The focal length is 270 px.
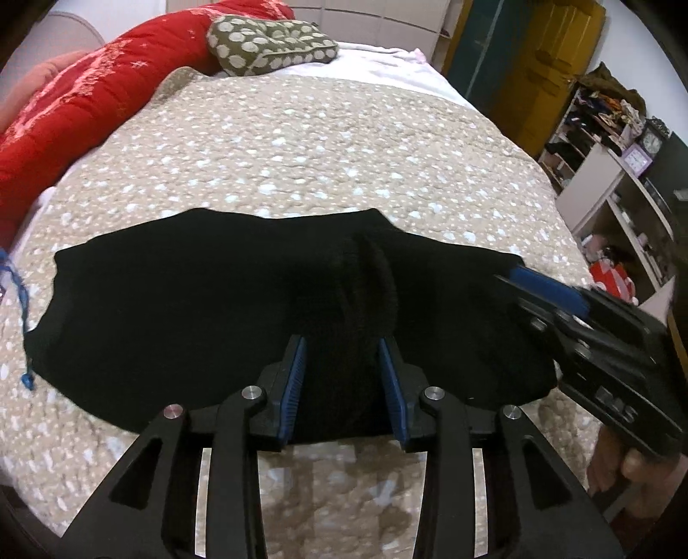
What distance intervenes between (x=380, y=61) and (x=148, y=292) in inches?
39.71

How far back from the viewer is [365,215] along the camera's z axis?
20.2cm

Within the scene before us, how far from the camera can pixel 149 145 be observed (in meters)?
0.262

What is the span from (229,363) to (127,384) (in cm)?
7.3

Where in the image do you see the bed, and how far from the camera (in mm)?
[322,151], 281 mm

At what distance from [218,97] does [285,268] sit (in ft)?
1.395

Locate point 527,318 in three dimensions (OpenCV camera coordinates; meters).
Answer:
(0.095, 0.019, 0.109)

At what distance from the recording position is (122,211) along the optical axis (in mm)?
190

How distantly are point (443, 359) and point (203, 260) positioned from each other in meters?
0.158

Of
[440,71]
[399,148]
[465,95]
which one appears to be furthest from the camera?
[465,95]

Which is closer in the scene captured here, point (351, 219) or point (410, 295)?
point (410, 295)

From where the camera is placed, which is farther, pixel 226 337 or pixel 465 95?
pixel 465 95

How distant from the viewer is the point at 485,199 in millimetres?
282

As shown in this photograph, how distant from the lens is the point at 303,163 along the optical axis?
0.855 feet

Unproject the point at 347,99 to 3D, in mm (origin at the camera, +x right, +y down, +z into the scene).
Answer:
(11, -311, 375)

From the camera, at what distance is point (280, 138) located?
0.931ft

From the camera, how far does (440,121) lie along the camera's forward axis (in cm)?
40.0

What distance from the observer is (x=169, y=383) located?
0.118 m
